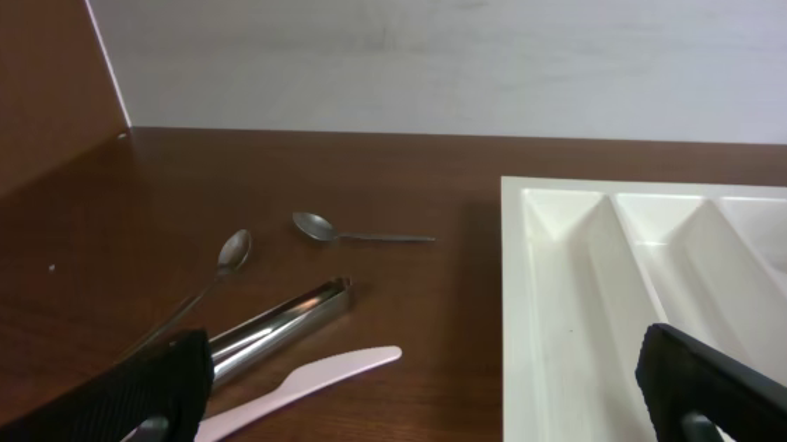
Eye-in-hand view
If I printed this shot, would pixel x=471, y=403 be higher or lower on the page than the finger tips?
lower
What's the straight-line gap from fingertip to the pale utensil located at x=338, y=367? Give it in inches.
8.8in
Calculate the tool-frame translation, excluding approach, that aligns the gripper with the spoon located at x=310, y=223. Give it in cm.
left: 11.0cm / down: 14.0cm
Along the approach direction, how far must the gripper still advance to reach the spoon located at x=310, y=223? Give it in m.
0.295m
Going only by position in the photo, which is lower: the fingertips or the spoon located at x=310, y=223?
the fingertips
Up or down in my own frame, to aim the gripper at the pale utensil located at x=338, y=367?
down
